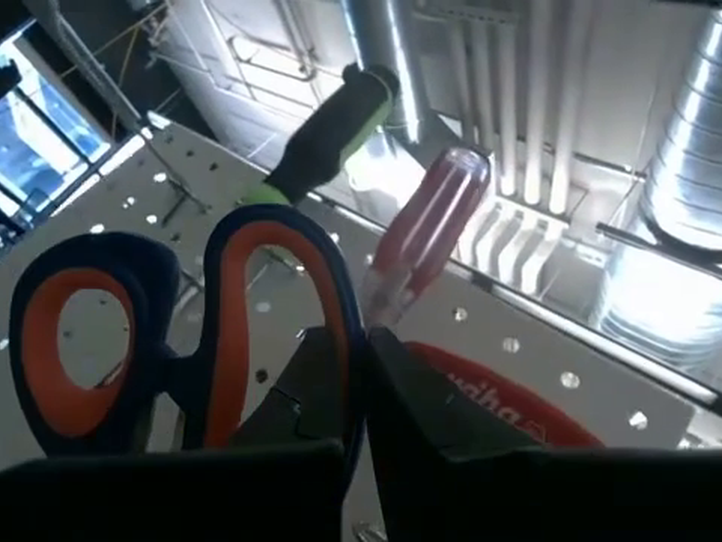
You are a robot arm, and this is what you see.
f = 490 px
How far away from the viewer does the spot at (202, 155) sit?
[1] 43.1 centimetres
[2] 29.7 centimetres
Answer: [2]
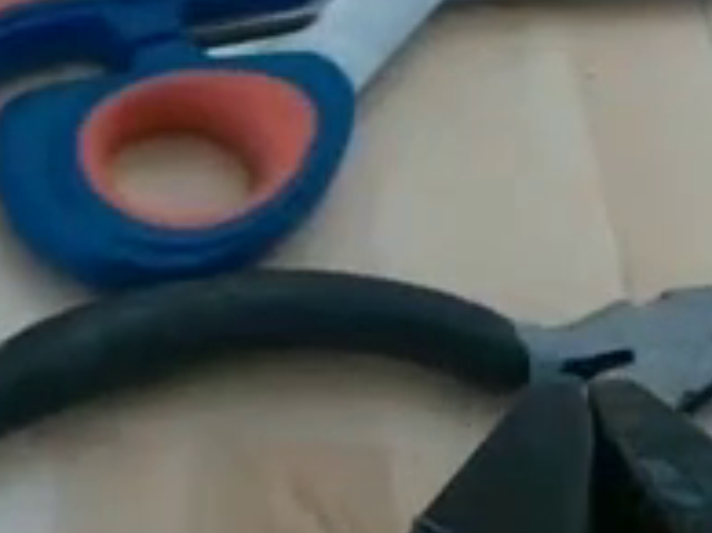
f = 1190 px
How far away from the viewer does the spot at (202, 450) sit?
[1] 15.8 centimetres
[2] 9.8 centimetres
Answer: [1]
